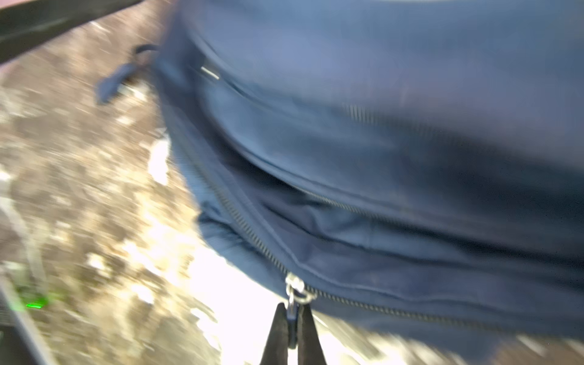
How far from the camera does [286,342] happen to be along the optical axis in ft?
0.222

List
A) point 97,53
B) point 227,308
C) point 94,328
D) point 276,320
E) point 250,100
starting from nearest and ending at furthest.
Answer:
point 276,320, point 250,100, point 227,308, point 94,328, point 97,53

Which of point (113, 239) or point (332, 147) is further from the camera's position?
point (113, 239)

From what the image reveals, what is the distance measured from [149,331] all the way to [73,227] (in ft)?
0.425

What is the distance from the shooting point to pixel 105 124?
0.220m

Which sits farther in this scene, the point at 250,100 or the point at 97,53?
the point at 97,53

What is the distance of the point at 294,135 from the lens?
0.094m

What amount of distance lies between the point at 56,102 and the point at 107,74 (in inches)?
3.01

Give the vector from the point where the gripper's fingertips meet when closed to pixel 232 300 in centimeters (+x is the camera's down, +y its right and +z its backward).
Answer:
(3.3, -4.3, -6.2)

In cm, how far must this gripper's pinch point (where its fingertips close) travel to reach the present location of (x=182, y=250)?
12.0

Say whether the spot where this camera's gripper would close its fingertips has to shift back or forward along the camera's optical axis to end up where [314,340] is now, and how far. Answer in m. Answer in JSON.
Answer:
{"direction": "back", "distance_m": 0.026}

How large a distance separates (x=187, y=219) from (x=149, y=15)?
23.4 centimetres

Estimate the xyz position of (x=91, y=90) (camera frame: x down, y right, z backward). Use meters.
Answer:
(-0.100, -0.228, -0.235)

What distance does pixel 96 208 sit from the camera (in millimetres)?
201

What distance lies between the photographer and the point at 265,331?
0.147 metres

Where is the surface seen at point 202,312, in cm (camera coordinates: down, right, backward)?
(9.5, -6.9, -16.0)

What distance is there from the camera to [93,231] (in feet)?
0.647

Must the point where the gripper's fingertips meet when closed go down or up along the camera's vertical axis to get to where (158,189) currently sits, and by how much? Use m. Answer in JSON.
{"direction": "up", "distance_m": 0.045}

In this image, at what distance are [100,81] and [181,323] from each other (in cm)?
26.2

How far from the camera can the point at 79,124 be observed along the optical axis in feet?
0.751

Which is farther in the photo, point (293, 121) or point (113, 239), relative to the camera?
point (113, 239)

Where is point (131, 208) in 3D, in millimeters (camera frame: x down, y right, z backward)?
(22, -149, -193)

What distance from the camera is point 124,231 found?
0.621 ft

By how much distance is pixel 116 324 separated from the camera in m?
0.174

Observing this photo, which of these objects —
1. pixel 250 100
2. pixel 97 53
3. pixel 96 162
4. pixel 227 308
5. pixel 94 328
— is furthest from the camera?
pixel 97 53

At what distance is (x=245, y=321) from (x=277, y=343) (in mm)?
101

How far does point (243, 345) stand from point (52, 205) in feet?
0.796
